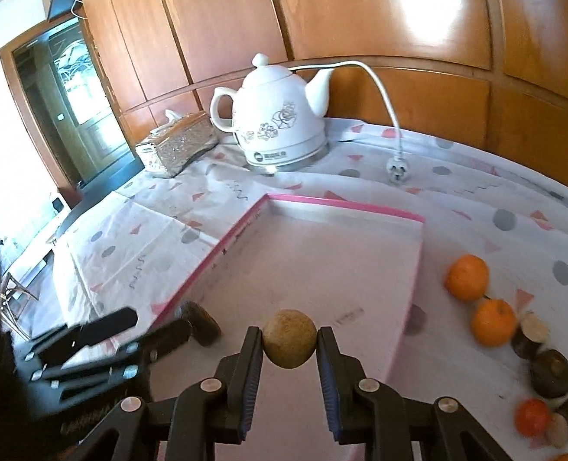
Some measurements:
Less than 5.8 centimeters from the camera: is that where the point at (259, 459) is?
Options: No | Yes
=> No
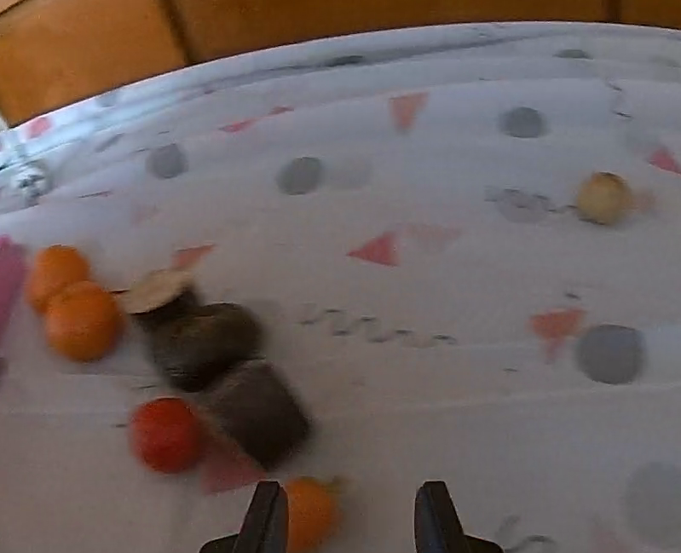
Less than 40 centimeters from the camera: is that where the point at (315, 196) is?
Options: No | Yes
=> Yes
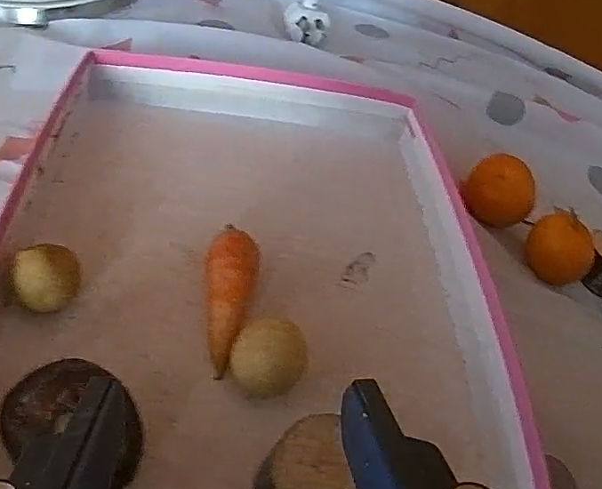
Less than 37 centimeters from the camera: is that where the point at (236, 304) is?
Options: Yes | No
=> Yes
